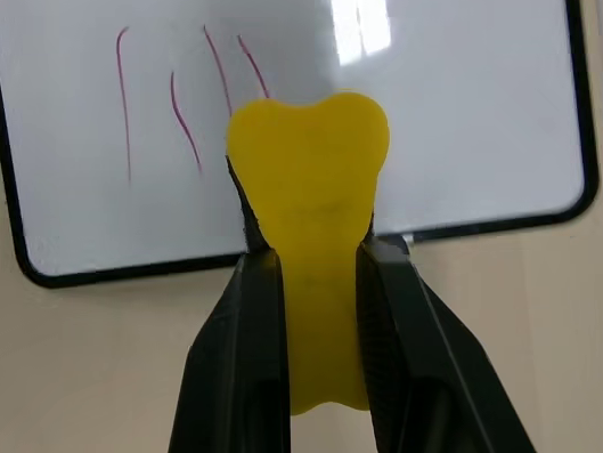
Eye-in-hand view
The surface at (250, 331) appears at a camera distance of 6.6 cm.
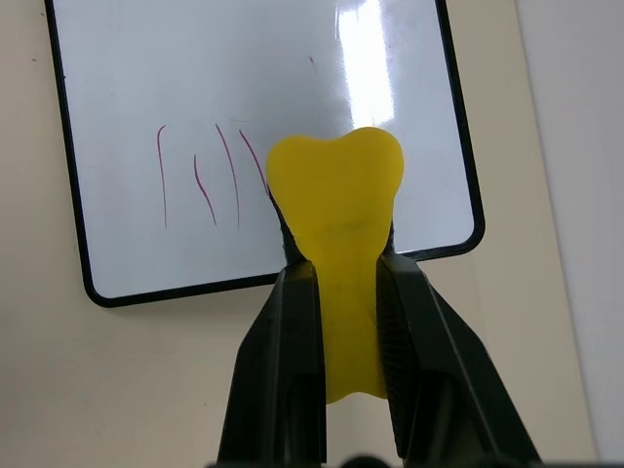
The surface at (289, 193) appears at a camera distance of 9.4 cm.
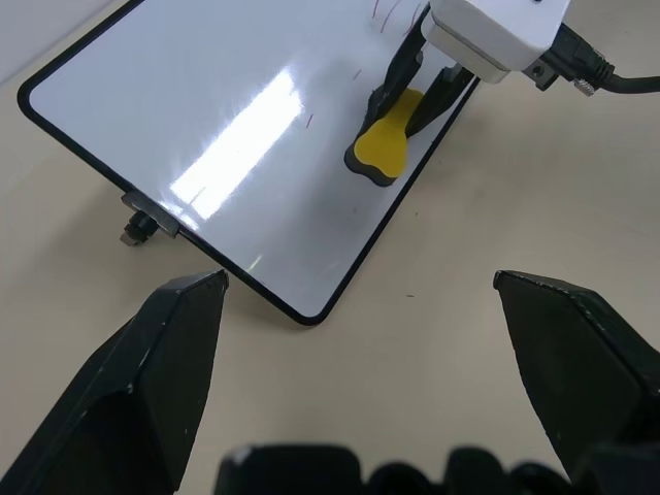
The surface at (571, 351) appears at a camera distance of 7.3 cm.
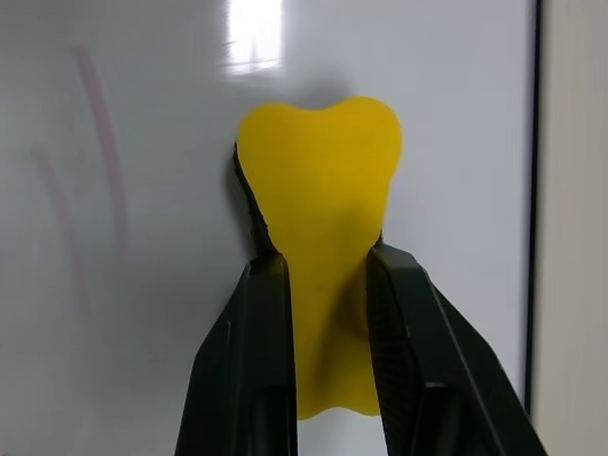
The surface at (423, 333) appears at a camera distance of 7.0 cm.
